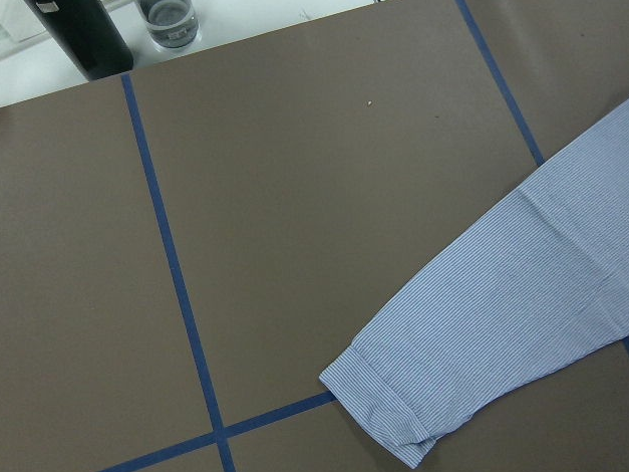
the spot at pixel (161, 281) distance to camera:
460 millimeters
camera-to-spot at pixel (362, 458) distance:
417 millimeters
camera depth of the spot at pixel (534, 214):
472 millimeters
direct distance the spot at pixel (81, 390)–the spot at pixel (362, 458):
267 millimeters
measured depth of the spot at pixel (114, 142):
498 millimeters
